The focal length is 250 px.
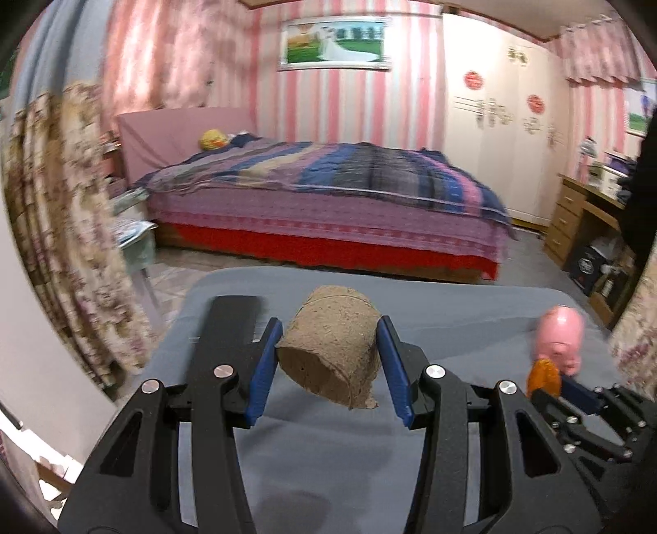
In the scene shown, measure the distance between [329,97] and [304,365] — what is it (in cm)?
312.8

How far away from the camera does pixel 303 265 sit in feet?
4.223

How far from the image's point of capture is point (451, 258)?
109.9cm

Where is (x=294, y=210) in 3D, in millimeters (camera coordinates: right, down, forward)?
(-157, -238, 1152)

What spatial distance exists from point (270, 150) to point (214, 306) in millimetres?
1973

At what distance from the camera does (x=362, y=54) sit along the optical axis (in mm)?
2167

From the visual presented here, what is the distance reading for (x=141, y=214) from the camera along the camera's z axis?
1278 millimetres

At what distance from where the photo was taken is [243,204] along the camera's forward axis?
1.190 metres

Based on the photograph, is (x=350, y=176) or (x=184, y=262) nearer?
(x=350, y=176)

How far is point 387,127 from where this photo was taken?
2.595 metres

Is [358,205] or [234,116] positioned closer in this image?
[358,205]

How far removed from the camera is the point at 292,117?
272.8 centimetres

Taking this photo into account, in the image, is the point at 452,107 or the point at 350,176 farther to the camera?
the point at 452,107

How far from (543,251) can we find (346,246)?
1.945 meters

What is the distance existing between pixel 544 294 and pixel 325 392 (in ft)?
1.593

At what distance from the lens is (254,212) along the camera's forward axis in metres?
1.196

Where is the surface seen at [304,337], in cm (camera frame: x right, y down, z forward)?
(-1.0, 3.1, 9.9)
